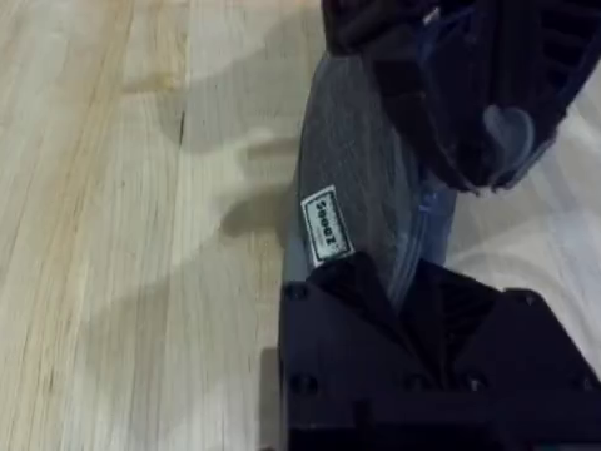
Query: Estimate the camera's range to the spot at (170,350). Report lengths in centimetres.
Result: 23.0 cm
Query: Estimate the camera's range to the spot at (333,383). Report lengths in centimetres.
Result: 10.3 cm
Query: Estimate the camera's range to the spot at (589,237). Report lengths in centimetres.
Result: 28.5 cm
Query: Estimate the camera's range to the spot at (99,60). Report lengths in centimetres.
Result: 33.6 cm
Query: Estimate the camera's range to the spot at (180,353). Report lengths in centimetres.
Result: 23.0 cm
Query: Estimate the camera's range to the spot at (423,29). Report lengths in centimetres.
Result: 11.7 cm
